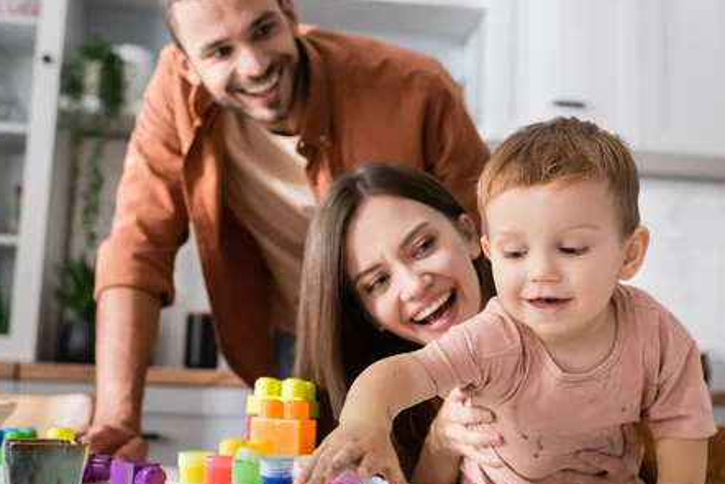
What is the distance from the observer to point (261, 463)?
0.81m

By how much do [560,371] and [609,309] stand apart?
108 mm

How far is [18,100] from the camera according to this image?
10.0ft

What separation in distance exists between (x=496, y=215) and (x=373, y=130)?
889 mm

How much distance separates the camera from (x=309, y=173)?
1886mm

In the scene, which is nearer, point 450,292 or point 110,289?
point 450,292

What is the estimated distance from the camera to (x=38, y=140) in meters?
2.98

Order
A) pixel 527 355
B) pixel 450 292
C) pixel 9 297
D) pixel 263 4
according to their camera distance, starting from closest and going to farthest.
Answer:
pixel 527 355, pixel 450 292, pixel 263 4, pixel 9 297

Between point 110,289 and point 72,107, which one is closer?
point 110,289

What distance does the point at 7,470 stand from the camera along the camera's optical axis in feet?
2.47

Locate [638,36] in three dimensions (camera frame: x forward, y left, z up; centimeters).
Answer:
(320, -92, 68)

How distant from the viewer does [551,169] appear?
95 centimetres

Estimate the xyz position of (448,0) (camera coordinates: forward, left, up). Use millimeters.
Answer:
(3160, -283, 791)

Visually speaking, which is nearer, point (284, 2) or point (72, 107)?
point (284, 2)

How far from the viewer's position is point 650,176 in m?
3.47

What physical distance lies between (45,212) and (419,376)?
2.26 m

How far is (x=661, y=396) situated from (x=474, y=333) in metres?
0.22

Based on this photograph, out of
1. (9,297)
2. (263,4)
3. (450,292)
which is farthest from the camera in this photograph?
(9,297)

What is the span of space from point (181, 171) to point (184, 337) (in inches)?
55.5

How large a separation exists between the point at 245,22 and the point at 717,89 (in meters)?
2.08

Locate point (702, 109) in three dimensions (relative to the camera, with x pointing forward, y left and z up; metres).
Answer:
(3.19, -1.14, 0.44)

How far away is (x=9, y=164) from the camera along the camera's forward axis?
3.05 m

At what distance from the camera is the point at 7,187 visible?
305 centimetres
